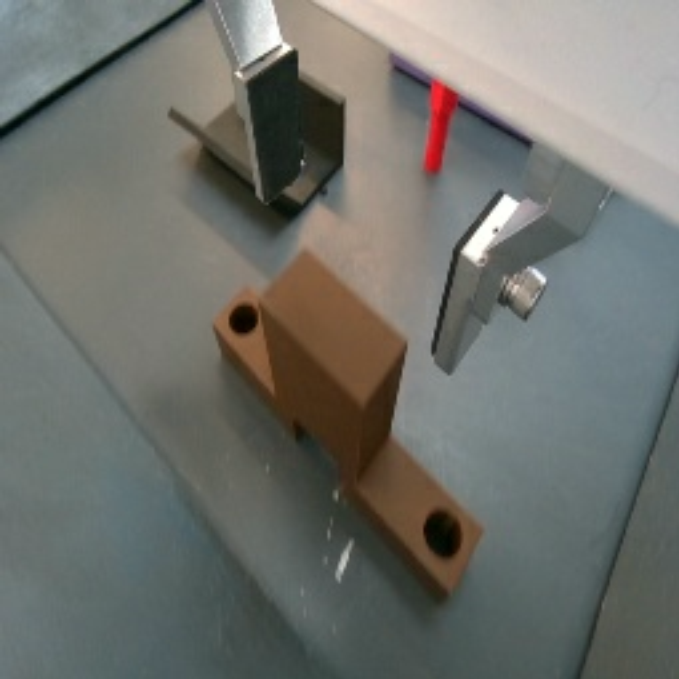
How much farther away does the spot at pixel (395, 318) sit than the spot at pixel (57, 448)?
Roughly 0.09 meters.
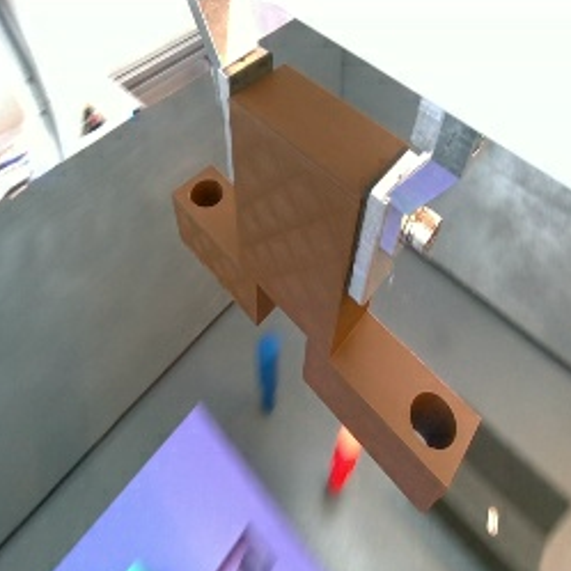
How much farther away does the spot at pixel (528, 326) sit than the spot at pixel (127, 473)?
Roughly 0.09 meters.
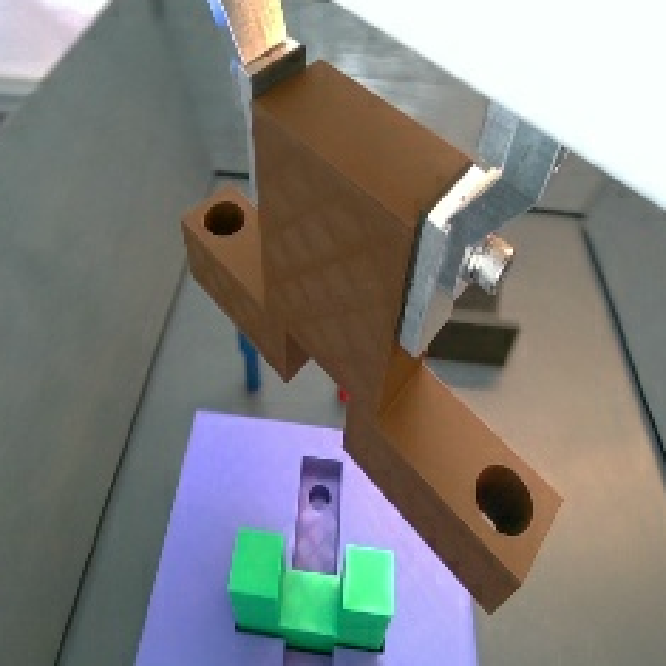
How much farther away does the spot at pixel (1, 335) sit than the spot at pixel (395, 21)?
Roughly 0.27 meters.
